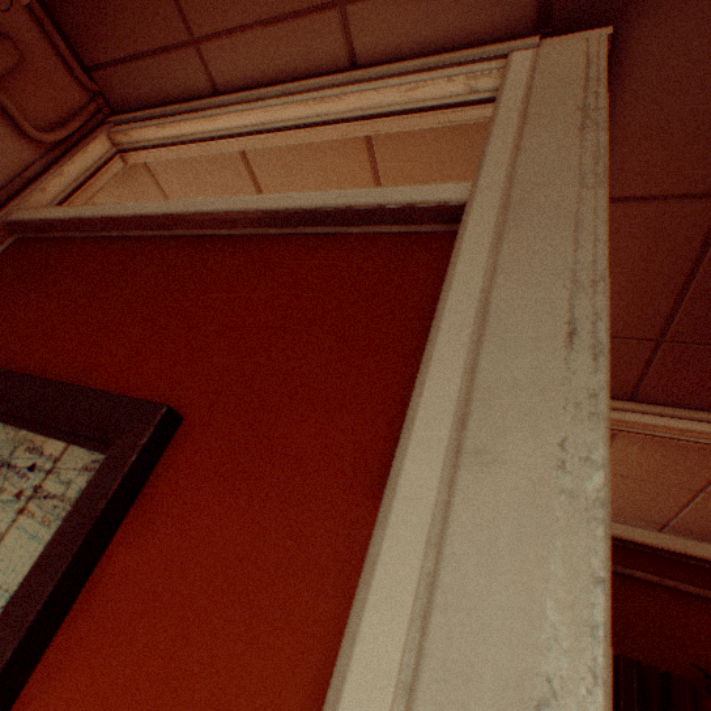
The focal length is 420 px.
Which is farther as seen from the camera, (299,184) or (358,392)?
(299,184)

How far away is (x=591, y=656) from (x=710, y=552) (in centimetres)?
192

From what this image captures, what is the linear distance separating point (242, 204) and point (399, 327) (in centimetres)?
55

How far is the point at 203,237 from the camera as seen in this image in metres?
1.08

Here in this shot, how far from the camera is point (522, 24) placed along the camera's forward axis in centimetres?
110

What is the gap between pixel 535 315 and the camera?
584 millimetres

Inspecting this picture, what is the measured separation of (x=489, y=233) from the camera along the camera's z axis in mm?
708

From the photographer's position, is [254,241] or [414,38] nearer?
[254,241]

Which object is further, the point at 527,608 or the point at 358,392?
the point at 358,392

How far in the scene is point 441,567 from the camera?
1.39ft

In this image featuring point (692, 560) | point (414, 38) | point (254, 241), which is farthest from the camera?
point (692, 560)

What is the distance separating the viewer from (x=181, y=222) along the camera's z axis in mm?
1083

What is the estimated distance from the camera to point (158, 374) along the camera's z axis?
80 centimetres

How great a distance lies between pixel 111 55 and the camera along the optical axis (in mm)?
1490

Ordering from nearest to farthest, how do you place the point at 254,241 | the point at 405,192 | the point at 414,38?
the point at 405,192
the point at 254,241
the point at 414,38

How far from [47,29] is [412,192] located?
158cm

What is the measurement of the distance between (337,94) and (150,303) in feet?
2.84

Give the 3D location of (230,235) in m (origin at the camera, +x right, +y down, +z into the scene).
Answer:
(-0.32, -0.31, 1.05)

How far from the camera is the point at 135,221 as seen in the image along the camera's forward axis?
114 centimetres

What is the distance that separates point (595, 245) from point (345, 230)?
1.61ft

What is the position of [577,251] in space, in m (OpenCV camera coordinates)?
(0.33, -0.15, 0.64)

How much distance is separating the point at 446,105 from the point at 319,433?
3.42ft

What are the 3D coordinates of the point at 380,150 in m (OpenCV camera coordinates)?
(0.09, -0.73, 1.49)
